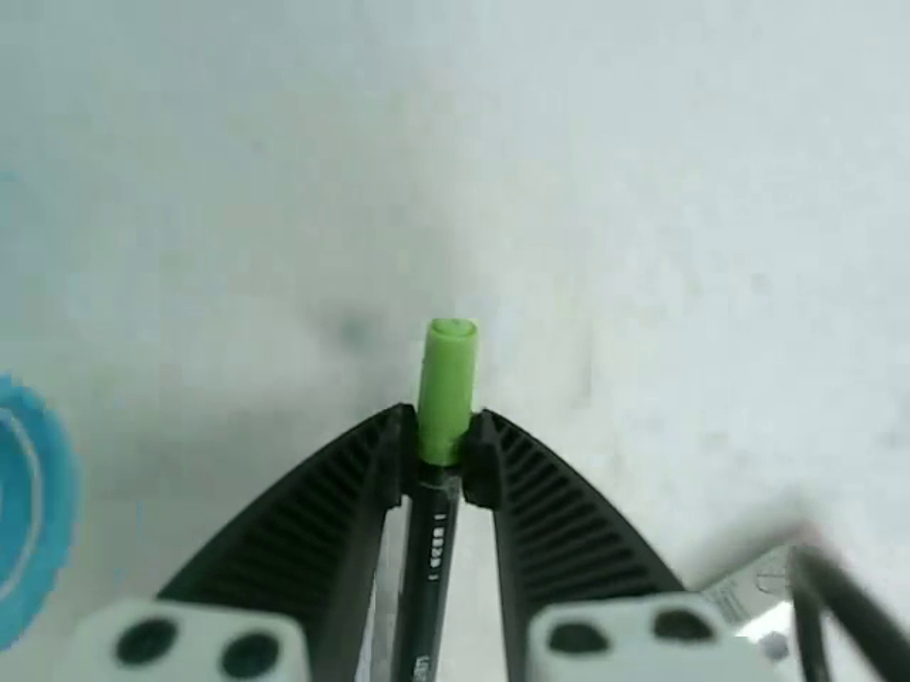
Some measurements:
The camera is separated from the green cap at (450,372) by 13 cm.
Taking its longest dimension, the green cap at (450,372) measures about 3 cm.
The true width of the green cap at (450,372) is 1 cm.
